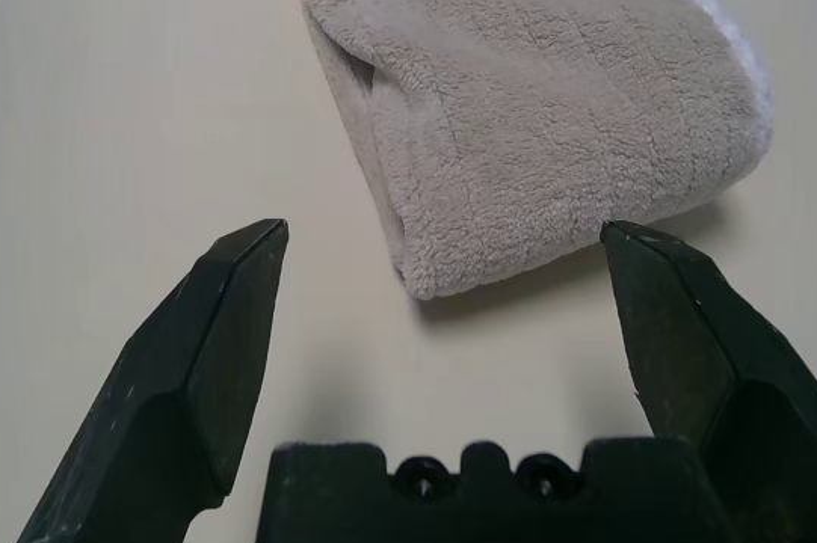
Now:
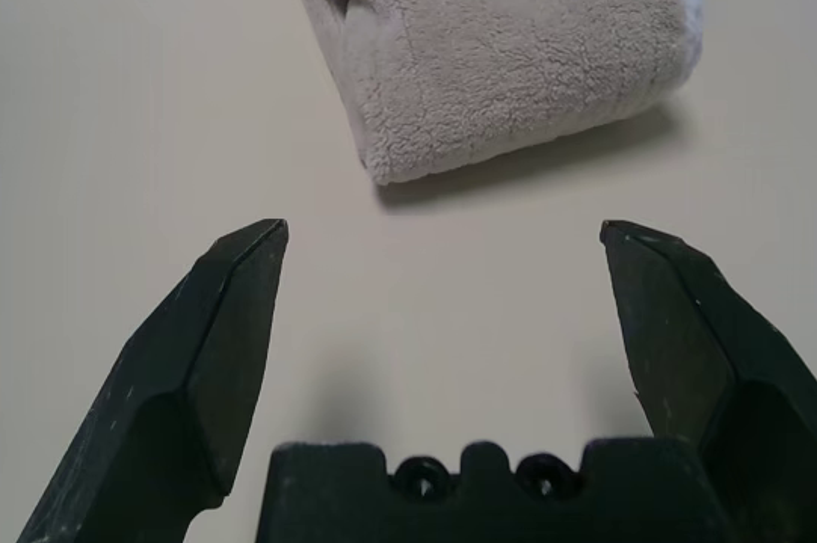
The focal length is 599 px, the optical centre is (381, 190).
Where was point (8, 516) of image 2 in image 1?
out of view
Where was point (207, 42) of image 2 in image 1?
[183, 46]
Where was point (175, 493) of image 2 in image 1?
on the gripper
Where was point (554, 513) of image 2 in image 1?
on the gripper
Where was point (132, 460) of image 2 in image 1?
on the gripper
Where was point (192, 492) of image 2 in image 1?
on the gripper
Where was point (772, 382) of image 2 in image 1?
on the gripper
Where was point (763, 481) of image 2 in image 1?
on the gripper
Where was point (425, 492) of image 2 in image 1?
on the gripper
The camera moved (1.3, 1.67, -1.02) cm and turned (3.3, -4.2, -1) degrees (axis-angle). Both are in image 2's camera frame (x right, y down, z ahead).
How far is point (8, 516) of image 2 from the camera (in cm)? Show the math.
Match in image 1: out of view, so can't triangulate
Estimated depth ≈ 13.4 cm
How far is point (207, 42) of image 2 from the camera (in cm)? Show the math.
Match in image 1: (183, 46)
Lens distortion: small
Without the rotation = (183, 46) rotated by (-3.3, 4.2, 1) degrees = (235, 82)
Parallax in y = 82 - 42 = 40 px
Pixels from centre = 82 - 190 = -108 px
Depth = (focal length * move down - pixels from centre * move ahead) / parallax = (599 * 1.67 - (-108) * (-1.02)) / 40 = (1000.33 - 110.16) / 40 = 890.17 / 40 = 22.3 cm
